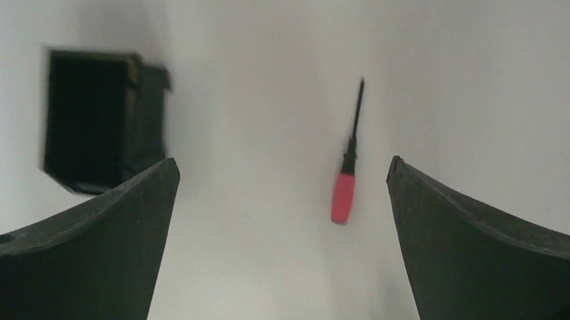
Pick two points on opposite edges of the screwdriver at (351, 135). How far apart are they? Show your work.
Real size ≈ 16.3 cm
Edge pixels: (338, 223), (361, 78)
Apparent size = √((361 - 338)² + (223 - 78)²) = 147 px
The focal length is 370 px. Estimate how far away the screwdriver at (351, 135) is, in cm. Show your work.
Distance from the camera = focal length · real size / apparent size = 370 · 16.3 / 147 = 41.0 cm
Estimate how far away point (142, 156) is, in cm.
41.8
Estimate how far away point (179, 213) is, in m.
0.471
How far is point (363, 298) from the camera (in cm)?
42.8
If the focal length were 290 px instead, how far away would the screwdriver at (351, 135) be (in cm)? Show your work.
Distance from the camera = focal length · real size / apparent size = 290 · 16.3 / 147 = 32.2 cm
